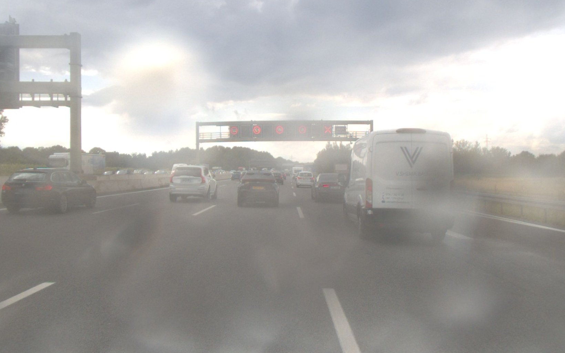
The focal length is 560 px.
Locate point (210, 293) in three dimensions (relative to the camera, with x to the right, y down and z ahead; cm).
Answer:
(-92, 143, 708)

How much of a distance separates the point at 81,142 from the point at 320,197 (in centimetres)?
1748

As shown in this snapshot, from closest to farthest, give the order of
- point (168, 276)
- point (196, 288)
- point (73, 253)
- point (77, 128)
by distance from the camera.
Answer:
point (196, 288), point (168, 276), point (73, 253), point (77, 128)

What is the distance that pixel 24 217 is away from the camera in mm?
16982

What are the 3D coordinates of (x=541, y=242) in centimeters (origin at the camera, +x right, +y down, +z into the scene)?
(601, 146, 1306)

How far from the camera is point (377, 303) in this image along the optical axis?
671 cm

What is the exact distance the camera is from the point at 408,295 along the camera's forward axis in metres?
7.16

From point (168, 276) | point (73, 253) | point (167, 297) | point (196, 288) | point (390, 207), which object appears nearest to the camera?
point (167, 297)

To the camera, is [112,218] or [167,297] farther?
[112,218]

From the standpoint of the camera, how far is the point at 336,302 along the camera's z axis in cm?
666

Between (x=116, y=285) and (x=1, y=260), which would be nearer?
(x=116, y=285)

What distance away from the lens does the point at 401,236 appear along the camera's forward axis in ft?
37.7

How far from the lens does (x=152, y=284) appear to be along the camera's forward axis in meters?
7.56

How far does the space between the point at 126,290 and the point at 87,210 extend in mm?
14874

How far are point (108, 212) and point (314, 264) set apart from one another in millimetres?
13212

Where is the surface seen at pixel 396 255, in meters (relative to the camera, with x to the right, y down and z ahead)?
(2.20, 1.45, 10.74)

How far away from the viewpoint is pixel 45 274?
7.98m

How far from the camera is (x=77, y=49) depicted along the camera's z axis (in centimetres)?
3596

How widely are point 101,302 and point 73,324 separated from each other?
0.86 meters

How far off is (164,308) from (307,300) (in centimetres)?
172

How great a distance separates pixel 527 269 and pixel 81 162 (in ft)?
107

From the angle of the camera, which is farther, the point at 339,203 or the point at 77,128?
the point at 77,128

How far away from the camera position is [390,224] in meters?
11.4
